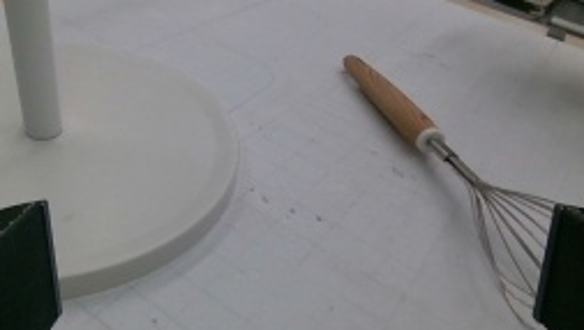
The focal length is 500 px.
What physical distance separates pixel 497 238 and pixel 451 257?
0.038 metres

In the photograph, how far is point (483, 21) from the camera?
2.008 feet

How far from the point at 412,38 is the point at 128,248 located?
1.297 feet

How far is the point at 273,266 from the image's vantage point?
22.9 centimetres

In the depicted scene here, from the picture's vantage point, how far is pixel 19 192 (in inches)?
8.50

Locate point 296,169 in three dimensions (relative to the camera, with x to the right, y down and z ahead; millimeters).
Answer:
(2, 3, 294)

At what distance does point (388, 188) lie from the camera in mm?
299

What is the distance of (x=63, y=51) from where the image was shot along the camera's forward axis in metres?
0.326

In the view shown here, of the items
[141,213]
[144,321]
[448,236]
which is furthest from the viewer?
[448,236]

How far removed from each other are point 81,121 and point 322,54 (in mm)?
230

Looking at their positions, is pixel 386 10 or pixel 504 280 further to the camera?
pixel 386 10

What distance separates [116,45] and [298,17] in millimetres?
194

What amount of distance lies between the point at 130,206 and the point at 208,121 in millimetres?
88

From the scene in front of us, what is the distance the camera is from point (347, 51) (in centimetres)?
45.2

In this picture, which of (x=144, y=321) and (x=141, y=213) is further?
(x=141, y=213)

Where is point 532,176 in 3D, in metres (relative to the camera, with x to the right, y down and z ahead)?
(0.158, 0.008, 0.347)

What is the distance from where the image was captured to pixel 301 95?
369 millimetres

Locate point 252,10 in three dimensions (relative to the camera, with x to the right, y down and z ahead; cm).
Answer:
(-3.9, -14.7, 48.7)

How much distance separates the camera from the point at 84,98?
0.288 m

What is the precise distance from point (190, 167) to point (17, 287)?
18.4cm

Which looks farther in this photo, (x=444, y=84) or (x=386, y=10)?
(x=386, y=10)

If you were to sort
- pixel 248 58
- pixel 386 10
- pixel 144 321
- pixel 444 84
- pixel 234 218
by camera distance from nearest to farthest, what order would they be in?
pixel 144 321 < pixel 234 218 < pixel 248 58 < pixel 444 84 < pixel 386 10

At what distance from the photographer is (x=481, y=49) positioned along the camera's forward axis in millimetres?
531
